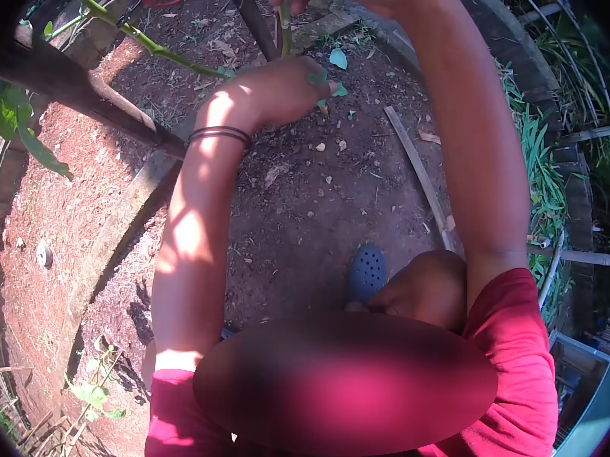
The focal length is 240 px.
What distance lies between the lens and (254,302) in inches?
25.64

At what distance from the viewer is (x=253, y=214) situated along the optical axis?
2.062ft

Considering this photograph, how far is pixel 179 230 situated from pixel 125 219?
49.8 cm

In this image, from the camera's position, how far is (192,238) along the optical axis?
16.8 cm

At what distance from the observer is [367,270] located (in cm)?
65.1

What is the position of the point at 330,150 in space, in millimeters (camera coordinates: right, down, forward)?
(71, -218, 628)

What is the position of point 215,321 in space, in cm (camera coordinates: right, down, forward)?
(-9.8, 10.2, 22.9)

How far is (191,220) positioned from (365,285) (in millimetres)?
569

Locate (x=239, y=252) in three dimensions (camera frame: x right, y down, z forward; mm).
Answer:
(-182, 65, 630)

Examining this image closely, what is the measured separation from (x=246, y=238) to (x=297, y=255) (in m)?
0.152

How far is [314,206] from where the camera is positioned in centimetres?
65.6

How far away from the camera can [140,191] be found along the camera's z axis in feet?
1.603

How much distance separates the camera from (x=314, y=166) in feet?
2.071

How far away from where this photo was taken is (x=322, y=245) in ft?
2.215

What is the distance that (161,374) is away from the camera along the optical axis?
0.165 metres
